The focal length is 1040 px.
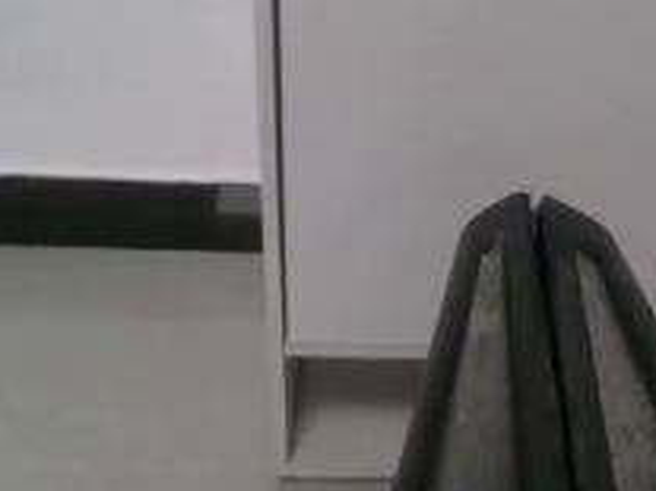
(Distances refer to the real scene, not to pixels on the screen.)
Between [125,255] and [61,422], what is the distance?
188 millimetres

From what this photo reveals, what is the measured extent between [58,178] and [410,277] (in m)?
0.410

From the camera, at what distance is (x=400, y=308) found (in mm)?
686

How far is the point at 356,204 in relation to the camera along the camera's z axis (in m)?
0.633

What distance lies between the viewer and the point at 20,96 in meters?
0.908

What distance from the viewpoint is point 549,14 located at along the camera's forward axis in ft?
1.815

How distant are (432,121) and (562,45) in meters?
0.086

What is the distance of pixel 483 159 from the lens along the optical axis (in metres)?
0.613

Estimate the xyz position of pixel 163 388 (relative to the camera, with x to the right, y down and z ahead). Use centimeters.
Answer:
(-13.7, 11.9, 86.5)

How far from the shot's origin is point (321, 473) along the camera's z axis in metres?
0.800

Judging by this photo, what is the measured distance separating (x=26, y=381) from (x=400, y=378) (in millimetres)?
308

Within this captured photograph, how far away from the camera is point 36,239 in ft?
3.217

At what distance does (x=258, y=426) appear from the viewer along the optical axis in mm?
840

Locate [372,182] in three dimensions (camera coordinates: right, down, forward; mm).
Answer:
(27, -38, 623)

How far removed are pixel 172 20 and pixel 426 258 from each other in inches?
13.41

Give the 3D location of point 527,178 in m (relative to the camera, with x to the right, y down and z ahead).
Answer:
(0.122, -0.041, 0.621)

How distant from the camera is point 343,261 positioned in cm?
66.1
